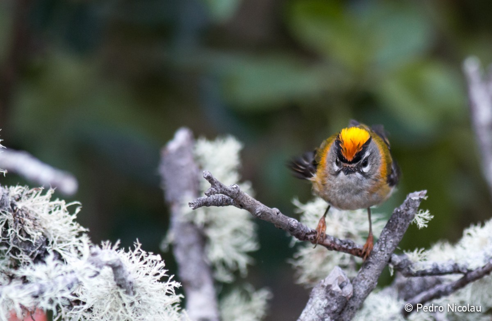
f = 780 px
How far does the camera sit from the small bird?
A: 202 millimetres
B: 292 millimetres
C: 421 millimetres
C
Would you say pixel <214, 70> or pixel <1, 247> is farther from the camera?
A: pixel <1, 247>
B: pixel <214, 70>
B
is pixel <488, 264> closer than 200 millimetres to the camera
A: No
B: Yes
A
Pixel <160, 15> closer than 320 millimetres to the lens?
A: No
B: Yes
A
